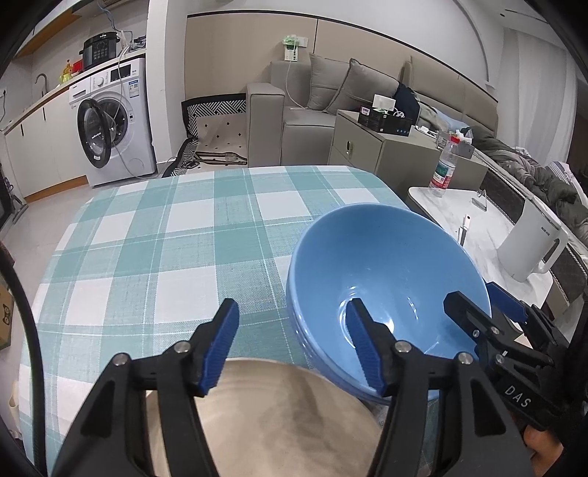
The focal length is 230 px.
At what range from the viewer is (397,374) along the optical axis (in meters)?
0.062

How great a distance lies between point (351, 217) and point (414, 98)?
1.590 metres

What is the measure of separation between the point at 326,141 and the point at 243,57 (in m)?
1.048

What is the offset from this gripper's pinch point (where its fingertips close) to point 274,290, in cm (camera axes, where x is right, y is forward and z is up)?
(-2.0, 11.8, -1.7)

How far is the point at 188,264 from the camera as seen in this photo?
0.260m

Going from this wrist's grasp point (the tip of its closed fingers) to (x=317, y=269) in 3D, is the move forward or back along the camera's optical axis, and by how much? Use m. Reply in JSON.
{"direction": "forward", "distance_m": 0.045}

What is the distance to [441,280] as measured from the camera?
17.5cm

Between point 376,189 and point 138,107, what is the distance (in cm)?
142.0

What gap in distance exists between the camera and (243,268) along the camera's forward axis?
0.265 metres

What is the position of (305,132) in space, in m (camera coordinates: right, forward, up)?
(0.069, 1.130, 0.613)

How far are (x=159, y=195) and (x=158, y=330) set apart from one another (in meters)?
0.273

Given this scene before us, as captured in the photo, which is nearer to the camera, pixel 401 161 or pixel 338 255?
pixel 338 255

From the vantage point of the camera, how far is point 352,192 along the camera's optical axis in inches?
16.57

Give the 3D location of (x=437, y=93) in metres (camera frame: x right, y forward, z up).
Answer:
(1.459, 1.528, 1.514)

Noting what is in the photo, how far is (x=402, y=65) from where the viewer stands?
56.48 inches

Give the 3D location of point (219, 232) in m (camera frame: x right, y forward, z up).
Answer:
(-0.103, 0.307, 0.017)

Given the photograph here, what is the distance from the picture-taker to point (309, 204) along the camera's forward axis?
37.5 cm

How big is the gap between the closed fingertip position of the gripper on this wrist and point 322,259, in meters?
0.062

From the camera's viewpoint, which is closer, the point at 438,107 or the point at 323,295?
the point at 323,295

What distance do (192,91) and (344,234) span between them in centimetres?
192.4

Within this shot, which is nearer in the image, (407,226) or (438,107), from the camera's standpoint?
(407,226)

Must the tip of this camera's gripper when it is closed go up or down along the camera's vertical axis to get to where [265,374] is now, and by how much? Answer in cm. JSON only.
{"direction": "down", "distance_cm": 6.9}

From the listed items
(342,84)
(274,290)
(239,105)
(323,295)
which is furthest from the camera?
(239,105)

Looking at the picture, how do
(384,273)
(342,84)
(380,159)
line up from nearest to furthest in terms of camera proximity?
1. (384,273)
2. (380,159)
3. (342,84)

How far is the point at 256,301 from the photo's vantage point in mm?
236

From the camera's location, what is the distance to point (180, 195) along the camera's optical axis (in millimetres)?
366

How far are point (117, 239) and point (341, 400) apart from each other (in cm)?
36.3
